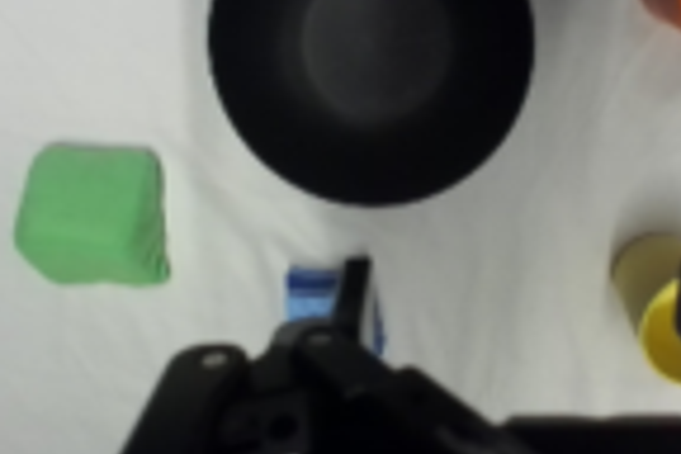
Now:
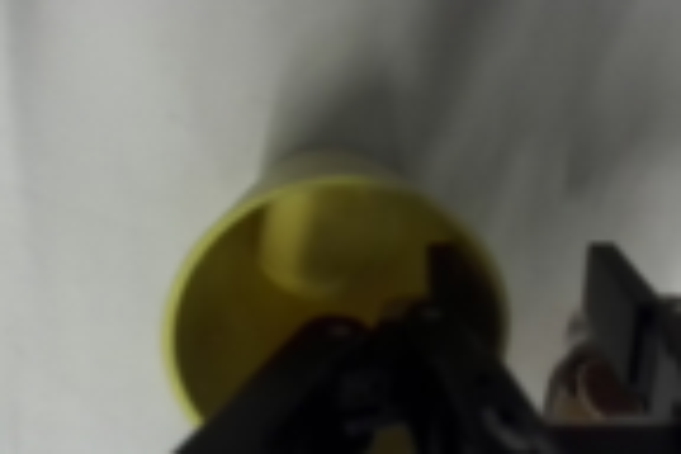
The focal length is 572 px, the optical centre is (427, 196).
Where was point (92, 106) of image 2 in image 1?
[544, 220]
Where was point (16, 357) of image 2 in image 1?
[496, 343]
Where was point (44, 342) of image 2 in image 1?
[510, 335]
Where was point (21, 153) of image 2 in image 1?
[510, 245]
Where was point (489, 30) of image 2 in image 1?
out of view
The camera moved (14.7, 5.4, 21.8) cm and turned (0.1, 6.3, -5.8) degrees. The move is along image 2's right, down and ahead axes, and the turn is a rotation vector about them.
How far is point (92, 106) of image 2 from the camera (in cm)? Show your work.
Match in image 1: (544, 220)
Lens distortion: small
Corrected for the turn = (544, 220) rotated by (-0.1, -6.3, 5.8) degrees = (477, 229)
Parallax in x = 477 − 92 = 385 px
Pixels from centre = 477 − 427 = 50 px
Depth = (focal length × move right − pixels from centre × move ahead) / parallax = (572 × 14.7 − 50 × 21.8) / 385 = (8408.4 − 1090) / 385 = 7318.4 / 385 = 19.0 cm
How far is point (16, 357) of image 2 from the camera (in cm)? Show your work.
Match in image 1: (496, 343)
Lens distortion: small
Corrected for the turn = (496, 343) rotated by (-0.1, -6.3, 5.8) degrees = (418, 346)
Parallax in x = 418 − 16 = 402 px
Pixels from centre = 418 − 427 = -9 px
Depth = (focal length × move right − pixels from centre × move ahead) / parallax = (572 × 14.7 − (-9) × 21.8) / 402 = (8408.4 − (-196.2)) / 402 = 8604.6 / 402 = 21.4 cm
